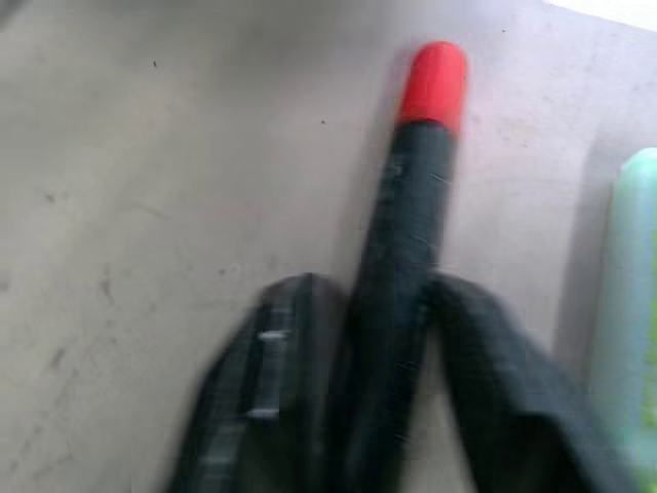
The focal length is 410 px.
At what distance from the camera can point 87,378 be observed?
0.10 m

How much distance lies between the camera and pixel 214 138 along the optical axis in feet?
0.39

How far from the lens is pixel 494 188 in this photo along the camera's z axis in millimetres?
115

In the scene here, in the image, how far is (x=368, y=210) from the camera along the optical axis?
0.369 ft

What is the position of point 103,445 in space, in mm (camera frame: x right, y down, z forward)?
(-49, 44, 90)

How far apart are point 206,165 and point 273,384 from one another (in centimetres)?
7.4

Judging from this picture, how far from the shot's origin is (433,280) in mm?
93

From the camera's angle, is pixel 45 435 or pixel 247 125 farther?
pixel 247 125

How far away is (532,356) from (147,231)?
9.5 centimetres

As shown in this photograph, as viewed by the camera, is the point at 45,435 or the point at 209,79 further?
the point at 209,79

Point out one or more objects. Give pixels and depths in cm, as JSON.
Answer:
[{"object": "highlighter", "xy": [641, 309], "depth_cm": 9.1}, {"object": "red marker", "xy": [416, 206], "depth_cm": 9.7}]

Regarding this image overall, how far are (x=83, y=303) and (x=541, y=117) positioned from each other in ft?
0.46

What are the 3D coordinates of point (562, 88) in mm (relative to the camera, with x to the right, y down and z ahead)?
(76, -51, 128)

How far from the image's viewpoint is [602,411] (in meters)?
0.09

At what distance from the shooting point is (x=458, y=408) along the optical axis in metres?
0.07

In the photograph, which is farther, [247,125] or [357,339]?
[247,125]

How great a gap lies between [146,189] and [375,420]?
0.280 feet

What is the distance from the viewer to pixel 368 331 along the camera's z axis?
89mm
